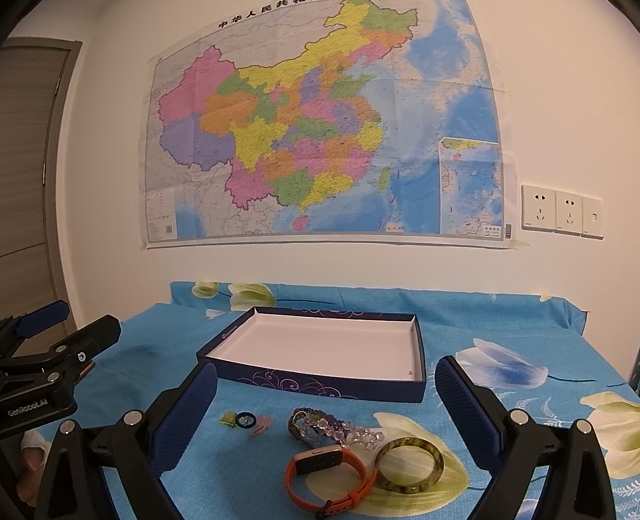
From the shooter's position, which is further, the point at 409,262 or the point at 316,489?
the point at 409,262

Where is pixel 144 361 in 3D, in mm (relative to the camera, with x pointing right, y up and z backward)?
(-284, -155, -343)

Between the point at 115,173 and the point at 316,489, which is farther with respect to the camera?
the point at 115,173

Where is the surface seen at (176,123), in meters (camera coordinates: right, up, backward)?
(-0.393, 0.385, -0.596)

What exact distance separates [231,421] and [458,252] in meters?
0.47

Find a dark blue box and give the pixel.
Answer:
(417, 355)

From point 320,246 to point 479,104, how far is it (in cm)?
45.2

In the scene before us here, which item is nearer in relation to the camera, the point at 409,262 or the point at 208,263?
the point at 409,262

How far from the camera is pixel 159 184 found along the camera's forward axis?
2.113 feet

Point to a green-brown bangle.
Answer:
(410, 465)

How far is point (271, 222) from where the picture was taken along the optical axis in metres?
0.57

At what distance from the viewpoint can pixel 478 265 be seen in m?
0.47

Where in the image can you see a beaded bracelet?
(328, 429)

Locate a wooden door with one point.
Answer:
[12, 180]

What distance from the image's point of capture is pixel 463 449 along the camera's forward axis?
0.18 meters

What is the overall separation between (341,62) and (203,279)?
0.61 m

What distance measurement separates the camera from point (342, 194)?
51.5 cm

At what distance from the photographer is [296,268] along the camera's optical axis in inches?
22.58

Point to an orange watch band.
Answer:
(329, 477)

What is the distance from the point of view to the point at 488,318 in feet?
1.46

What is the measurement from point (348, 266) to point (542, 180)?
0.46 m

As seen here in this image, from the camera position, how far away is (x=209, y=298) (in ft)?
2.04
